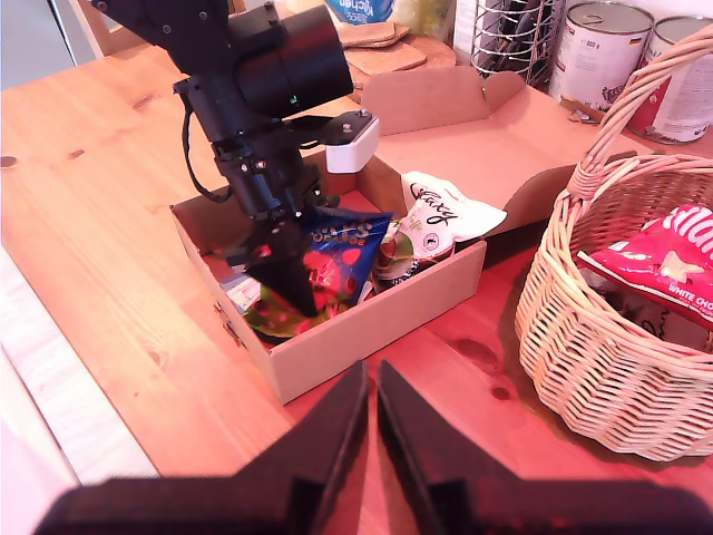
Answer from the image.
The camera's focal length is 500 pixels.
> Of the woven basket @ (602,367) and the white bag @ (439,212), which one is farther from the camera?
the white bag
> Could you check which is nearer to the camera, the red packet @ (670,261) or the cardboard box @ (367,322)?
the red packet
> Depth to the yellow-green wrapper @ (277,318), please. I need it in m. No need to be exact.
0.41 m
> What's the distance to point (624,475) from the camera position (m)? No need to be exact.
0.35 m
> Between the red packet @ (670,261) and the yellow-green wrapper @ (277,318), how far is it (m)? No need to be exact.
0.28 m
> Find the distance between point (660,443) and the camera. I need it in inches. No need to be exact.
13 in
